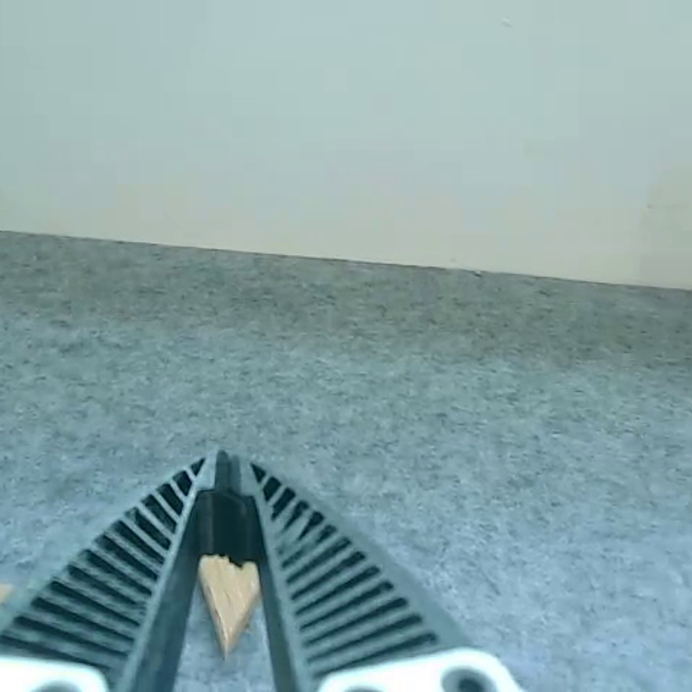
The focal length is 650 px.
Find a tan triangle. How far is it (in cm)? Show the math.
Location: (231, 590)
Edge pixels: (208, 606), (254, 606)
Size in pixels = 254 - 208 = 46 px
Real size: about 1.6 cm
Distance = focal length * real size / size in pixels = 650 * 1.6 / 46 = 22.6 cm
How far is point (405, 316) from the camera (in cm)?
39.5
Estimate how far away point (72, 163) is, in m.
0.440
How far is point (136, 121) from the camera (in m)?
0.420
